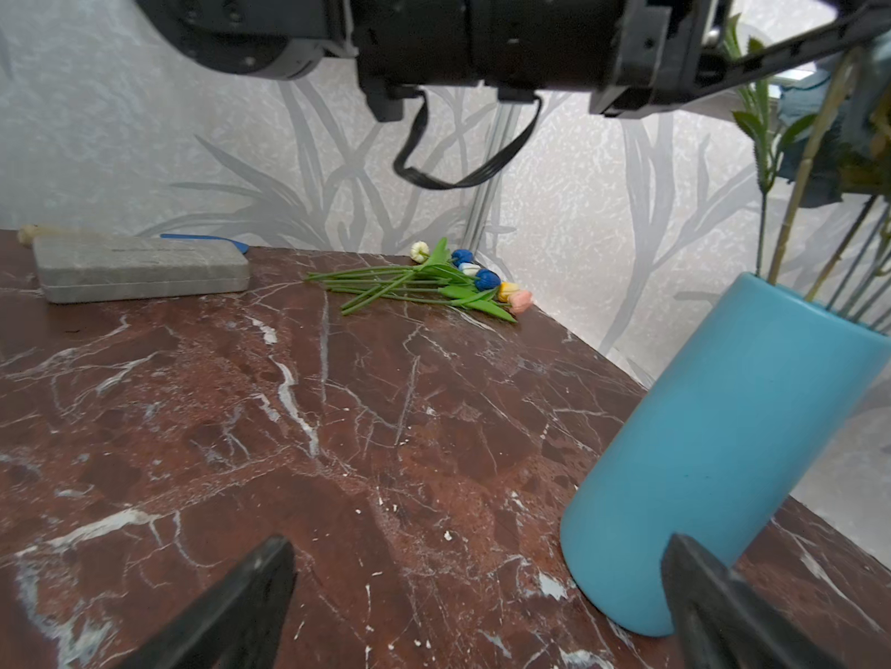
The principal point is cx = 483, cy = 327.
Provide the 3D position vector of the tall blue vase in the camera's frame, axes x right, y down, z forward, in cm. (13.4, 3.7, 19.0)
